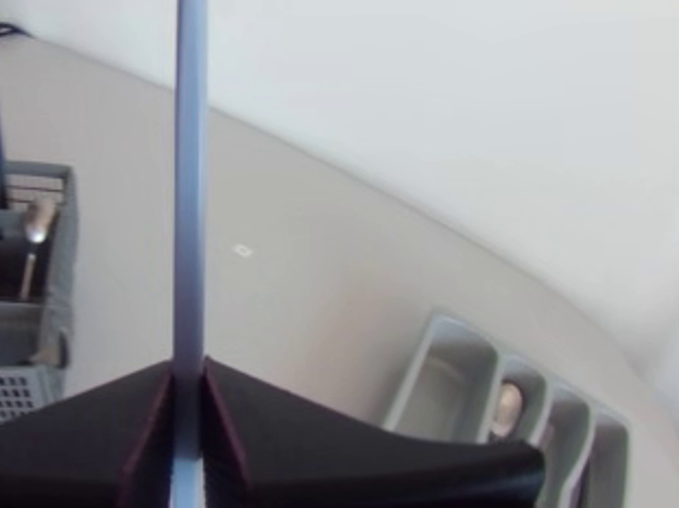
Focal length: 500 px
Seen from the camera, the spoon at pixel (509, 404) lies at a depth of 0.48m.
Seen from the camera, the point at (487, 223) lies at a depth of 0.73m.
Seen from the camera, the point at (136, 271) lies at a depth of 0.48m.
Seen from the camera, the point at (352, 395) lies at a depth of 0.46m.
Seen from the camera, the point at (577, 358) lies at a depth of 0.62m.
